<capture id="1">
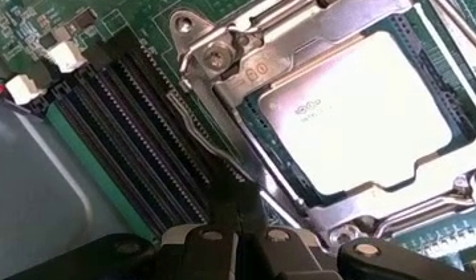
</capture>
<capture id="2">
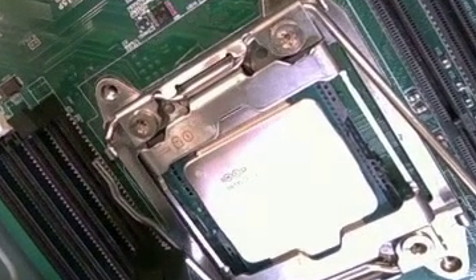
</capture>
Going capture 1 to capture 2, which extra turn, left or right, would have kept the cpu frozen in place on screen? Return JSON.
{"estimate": "left"}
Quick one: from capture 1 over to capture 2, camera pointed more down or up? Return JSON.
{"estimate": "up"}
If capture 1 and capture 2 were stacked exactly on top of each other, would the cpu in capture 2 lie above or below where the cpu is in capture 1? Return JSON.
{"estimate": "below"}
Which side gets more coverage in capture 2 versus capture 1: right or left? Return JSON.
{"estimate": "right"}
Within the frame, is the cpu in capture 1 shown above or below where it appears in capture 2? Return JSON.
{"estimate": "above"}
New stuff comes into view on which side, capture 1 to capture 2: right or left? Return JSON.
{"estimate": "right"}
